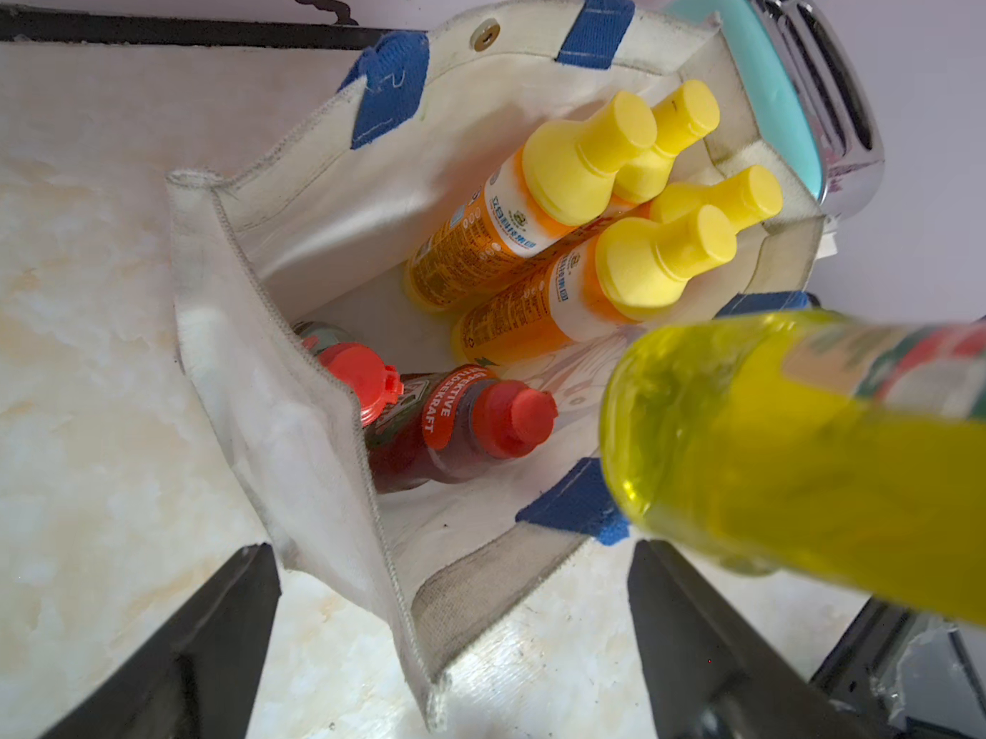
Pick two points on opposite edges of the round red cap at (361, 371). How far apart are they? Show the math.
True size ~ 2.6 cm
Endpoints: (342, 343), (385, 406)
Size in pixels = sqrt((385 - 342)**2 + (406 - 343)**2) = 76 px
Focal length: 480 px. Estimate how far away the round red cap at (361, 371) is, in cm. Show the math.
Distance from the camera = focal length * true size / size in pixels = 480 * 2.6 / 76 = 16.4 cm
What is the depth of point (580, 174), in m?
0.243
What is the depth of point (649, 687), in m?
0.082
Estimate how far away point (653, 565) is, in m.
0.084
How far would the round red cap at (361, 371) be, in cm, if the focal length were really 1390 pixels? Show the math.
Distance from the camera = focal length * true size / size in pixels = 1390 * 2.6 / 76 = 47.6 cm
